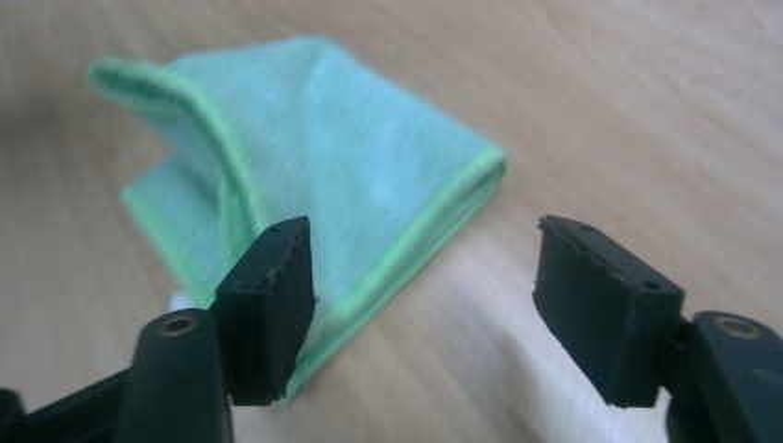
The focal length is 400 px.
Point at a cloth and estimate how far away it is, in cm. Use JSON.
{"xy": [333, 155], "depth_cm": 17.8}
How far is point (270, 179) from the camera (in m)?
0.17
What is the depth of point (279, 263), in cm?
7.8
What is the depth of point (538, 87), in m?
0.19
